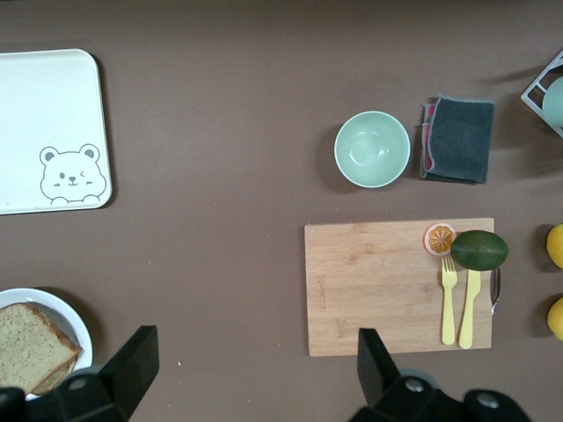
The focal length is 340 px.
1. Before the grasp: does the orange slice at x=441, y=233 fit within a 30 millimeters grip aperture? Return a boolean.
False
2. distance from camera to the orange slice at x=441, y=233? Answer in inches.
22.9 inches.
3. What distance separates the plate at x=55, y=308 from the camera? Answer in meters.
0.585 meters.
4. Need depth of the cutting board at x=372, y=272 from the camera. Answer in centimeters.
59.3 centimeters.
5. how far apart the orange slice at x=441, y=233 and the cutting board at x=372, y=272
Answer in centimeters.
13.5 centimeters.
